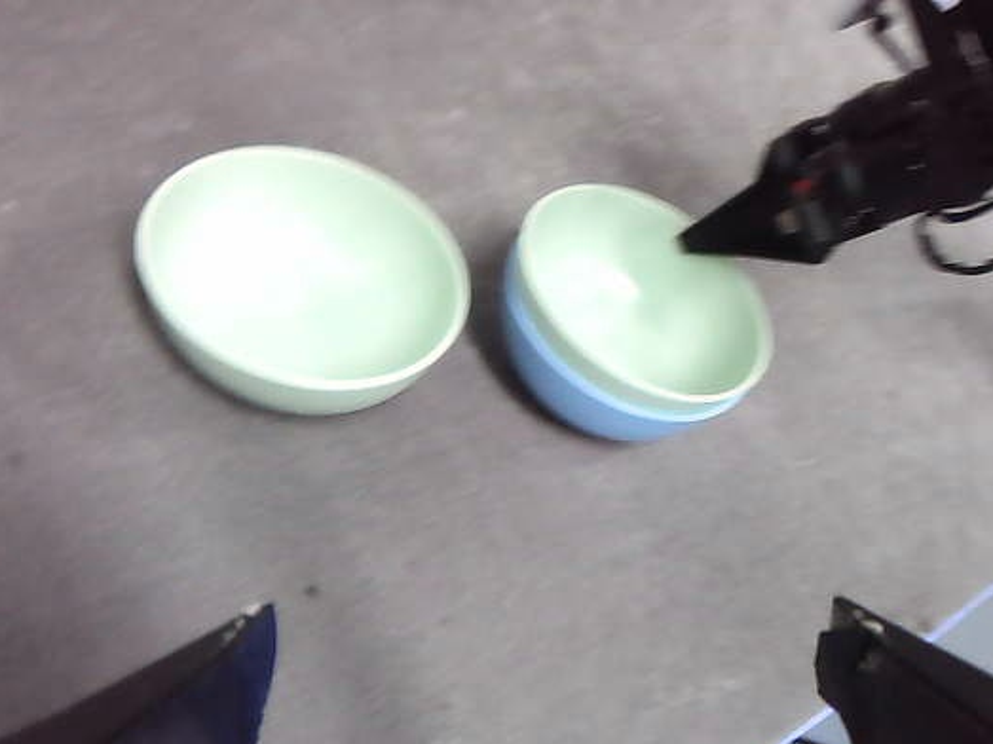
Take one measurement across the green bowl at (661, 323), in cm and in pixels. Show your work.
Physical span ~ 13.7 cm
Opposite edges: (539, 201), (733, 395)
Span in pixels = sqrt((733 - 539)**2 + (395 - 201)**2) = 274 px
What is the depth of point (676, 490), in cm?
45.7
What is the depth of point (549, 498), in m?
0.42
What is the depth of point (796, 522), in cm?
47.7
